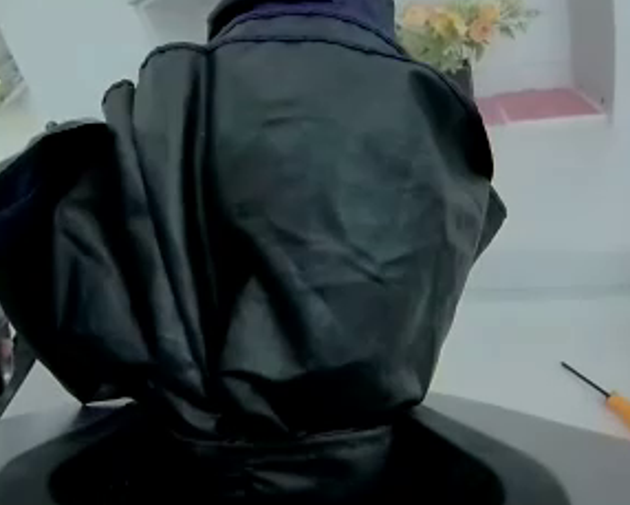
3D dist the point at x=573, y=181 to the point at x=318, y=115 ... 565 mm.
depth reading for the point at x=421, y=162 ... 78 mm.
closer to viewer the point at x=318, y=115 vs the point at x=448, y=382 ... The point at x=318, y=115.
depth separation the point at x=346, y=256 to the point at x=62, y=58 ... 932 mm.
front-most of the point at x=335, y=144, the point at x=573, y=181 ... The point at x=335, y=144.
